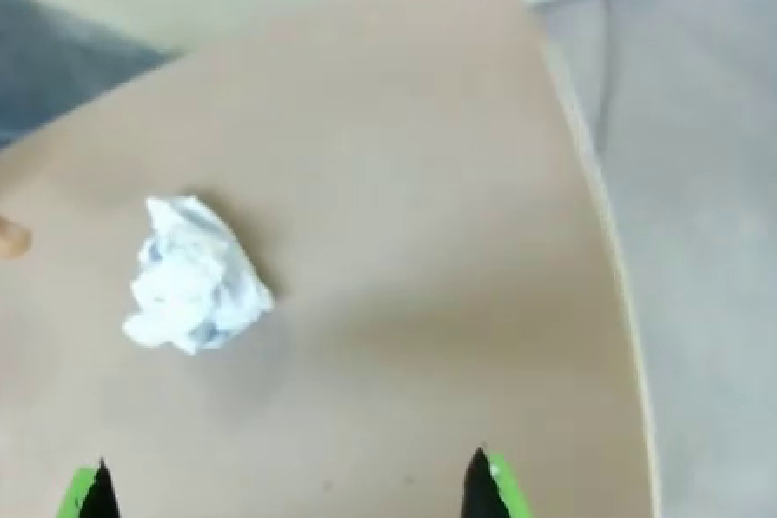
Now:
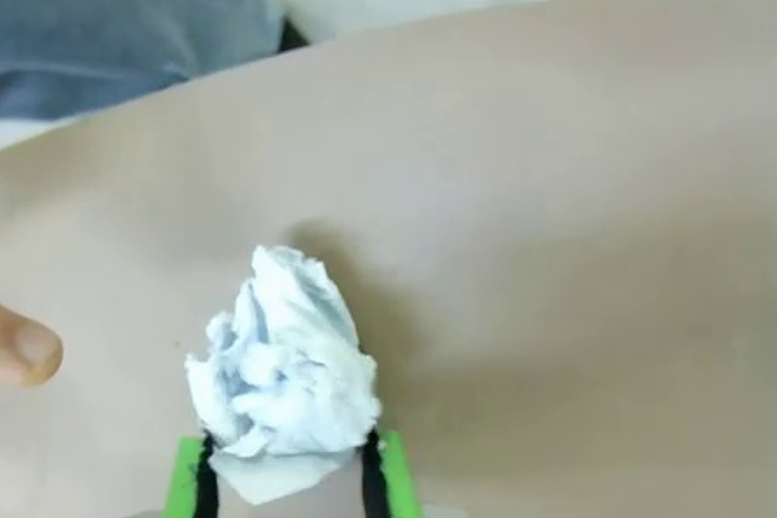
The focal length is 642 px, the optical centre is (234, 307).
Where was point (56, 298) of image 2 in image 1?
[27, 261]
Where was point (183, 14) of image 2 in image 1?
[112, 82]
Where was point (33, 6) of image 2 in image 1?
out of view
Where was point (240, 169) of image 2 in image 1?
[139, 149]
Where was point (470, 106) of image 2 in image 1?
[270, 83]
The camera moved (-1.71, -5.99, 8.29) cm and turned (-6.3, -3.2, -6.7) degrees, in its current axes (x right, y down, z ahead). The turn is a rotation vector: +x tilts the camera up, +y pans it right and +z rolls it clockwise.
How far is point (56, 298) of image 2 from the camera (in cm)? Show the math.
Match in image 1: (27, 261)
Lens distortion: too large to triangulate
Estimated depth: about 20.3 cm
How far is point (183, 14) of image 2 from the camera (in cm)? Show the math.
Match in image 1: (112, 82)
Lens distortion: too large to triangulate
Estimated depth: about 67.1 cm
